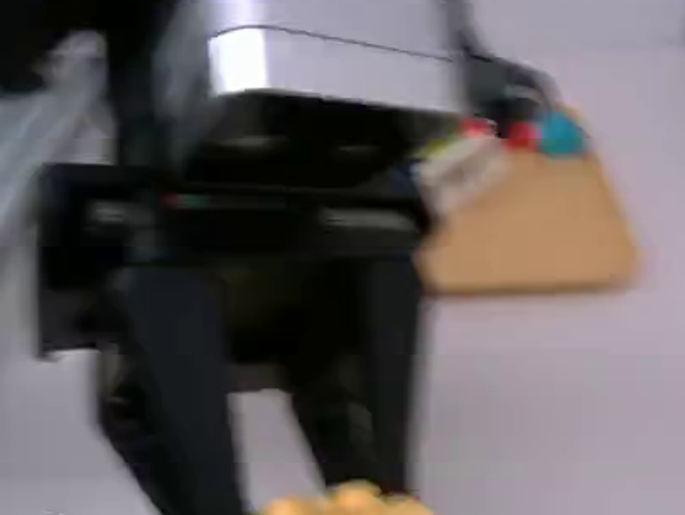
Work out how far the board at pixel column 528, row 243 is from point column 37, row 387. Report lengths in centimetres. 36.1 cm.
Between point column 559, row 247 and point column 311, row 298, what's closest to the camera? Point column 311, row 298.
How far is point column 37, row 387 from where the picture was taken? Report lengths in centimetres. 44.7 cm.
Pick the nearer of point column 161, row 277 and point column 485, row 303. Point column 161, row 277.
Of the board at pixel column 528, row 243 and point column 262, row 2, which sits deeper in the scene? The board at pixel column 528, row 243.
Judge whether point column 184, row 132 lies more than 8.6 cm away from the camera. Yep.
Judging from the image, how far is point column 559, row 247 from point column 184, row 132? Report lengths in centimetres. 41.6 cm.
